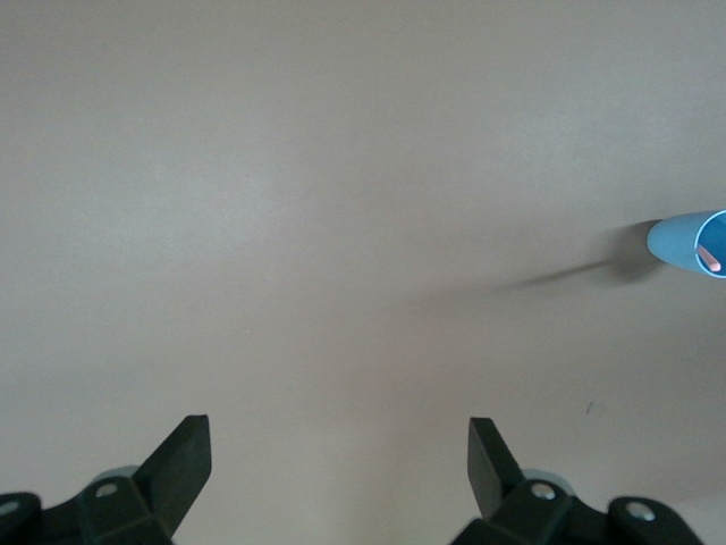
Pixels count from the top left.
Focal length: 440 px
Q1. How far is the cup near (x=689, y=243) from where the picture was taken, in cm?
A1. roughly 50.0cm

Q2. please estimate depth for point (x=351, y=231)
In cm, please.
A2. roughly 58.5cm

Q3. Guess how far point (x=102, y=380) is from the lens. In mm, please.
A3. roughly 612mm

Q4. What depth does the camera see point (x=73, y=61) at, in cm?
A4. roughly 54.6cm

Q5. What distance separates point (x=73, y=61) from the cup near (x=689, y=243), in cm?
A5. roughly 77.5cm

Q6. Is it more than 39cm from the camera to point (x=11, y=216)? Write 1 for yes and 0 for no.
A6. 1

